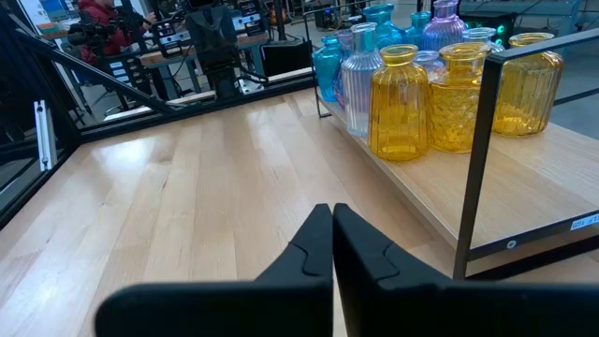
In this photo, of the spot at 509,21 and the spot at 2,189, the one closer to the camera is the spot at 2,189.
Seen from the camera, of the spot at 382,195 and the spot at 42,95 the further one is the spot at 42,95.
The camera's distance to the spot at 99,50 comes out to 79.4 in.
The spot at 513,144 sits 12.3 in from the camera.
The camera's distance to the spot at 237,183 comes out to 16.8 in.
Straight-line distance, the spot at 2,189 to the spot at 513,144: 30.8 in.
